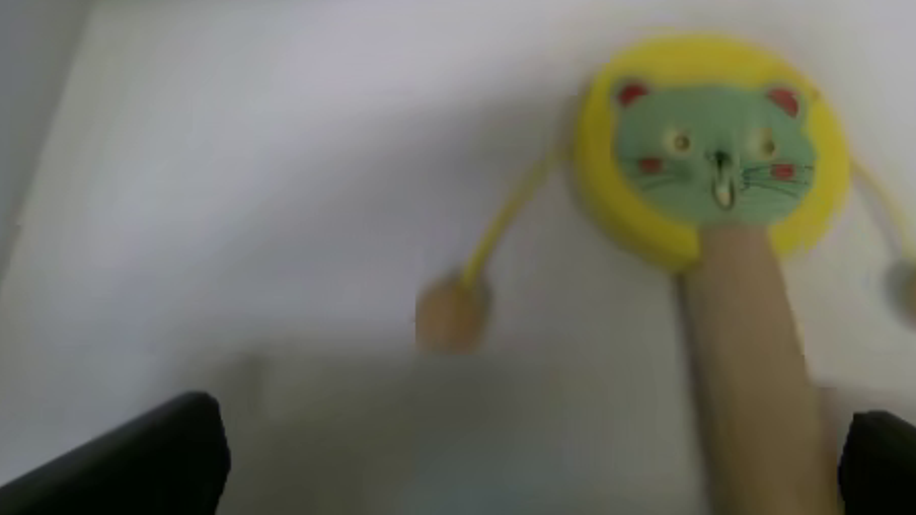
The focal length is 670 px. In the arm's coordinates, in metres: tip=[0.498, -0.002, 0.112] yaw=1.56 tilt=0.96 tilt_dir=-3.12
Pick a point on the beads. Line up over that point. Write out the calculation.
Beads: pixel (444, 313)
Where the gripper would land: (547, 425)
Error right in the picture ≈ -0.018 m
Error up in the picture ≈ 0.019 m
Picture right, in the arm's axes = (cos(yaw), sin(yaw)) = (cos(1.56), sin(1.56)) = (0.011, 1.000)
Picture up, in the arm's axes = (-sin(yaw), cos(yaw)) = (-1.000, 0.011)
Move = error right · picture right + error up · picture up = -0.018 · (0.011, 1.000) + 0.019 · (-1.000, 0.011) = (-0.019, -0.018) m
Target = tip + move = (0.498, -0.002) + (-0.019, -0.018) = (0.479, -0.020) m
Distance to move = √((-0.019)² + (-0.018)²) = 0.026 m
Already lined up (within 0.02 m)? 0.026 ≥ 0.02, so no
